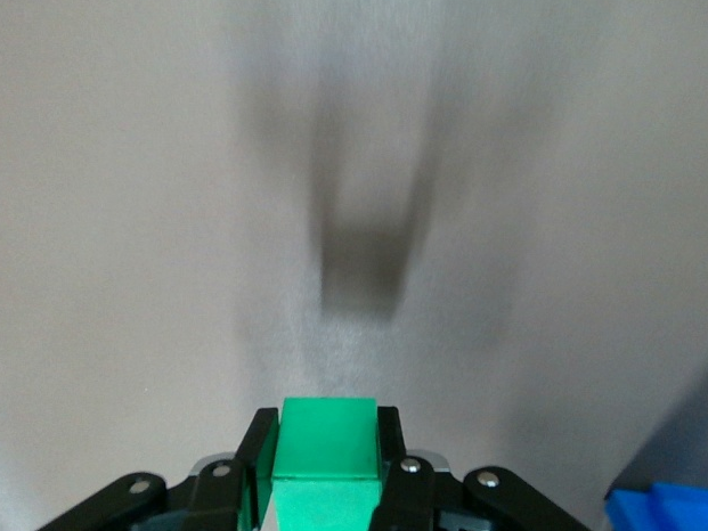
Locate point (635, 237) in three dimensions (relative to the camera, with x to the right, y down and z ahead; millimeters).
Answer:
(126, -12, 195)

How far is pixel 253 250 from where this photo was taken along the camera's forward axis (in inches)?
8.20

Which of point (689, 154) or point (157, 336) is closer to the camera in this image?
point (689, 154)

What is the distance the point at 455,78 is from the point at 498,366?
14.1cm

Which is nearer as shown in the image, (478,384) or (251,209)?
(251,209)

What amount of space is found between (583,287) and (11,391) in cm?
31.6

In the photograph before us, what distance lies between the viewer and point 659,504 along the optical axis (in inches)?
9.62

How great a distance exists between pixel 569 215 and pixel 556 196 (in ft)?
0.037

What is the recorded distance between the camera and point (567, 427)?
0.241m

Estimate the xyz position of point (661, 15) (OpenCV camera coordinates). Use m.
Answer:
(0.113, -0.092, 0.160)

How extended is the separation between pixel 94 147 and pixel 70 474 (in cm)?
21.6

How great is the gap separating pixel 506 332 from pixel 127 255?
190 millimetres

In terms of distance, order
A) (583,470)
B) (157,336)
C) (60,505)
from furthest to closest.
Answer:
(60,505)
(583,470)
(157,336)

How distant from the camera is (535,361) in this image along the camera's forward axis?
22.4cm

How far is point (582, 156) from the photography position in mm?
182

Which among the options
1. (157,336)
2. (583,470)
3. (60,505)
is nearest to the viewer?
(157,336)

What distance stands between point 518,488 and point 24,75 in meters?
0.232

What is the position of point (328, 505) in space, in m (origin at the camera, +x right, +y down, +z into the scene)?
(-0.008, 0.079, 0.144)

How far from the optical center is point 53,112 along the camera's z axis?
0.187 meters

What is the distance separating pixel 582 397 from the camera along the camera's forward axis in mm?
232

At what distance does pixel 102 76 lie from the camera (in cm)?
18.0

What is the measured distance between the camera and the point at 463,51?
0.555 feet

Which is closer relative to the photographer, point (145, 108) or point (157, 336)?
point (145, 108)
